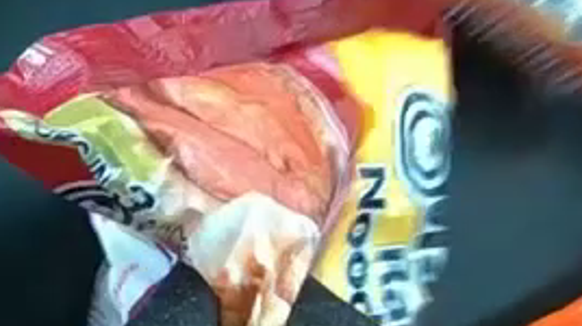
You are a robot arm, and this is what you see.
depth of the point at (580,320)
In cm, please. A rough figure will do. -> About 21 centimetres.
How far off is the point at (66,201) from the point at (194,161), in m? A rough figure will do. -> Straight line: 0.08 metres.
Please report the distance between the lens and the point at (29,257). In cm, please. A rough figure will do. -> It's roughly 16 centimetres from the lens.
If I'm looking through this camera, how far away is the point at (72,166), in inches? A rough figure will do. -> About 4 inches.
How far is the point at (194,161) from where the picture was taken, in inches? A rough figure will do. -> It's 4 inches away.
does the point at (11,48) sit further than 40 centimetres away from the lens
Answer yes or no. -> no
